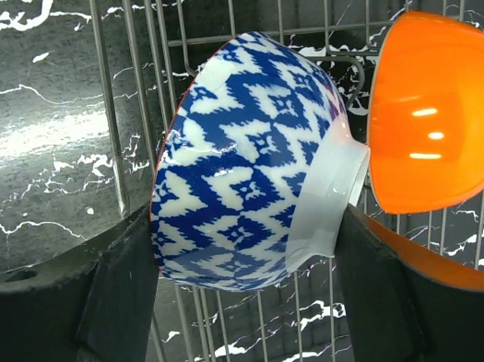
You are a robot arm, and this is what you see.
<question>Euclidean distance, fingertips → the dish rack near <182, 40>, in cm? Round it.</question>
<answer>13</answer>
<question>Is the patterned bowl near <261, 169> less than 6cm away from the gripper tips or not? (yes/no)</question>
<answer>yes</answer>
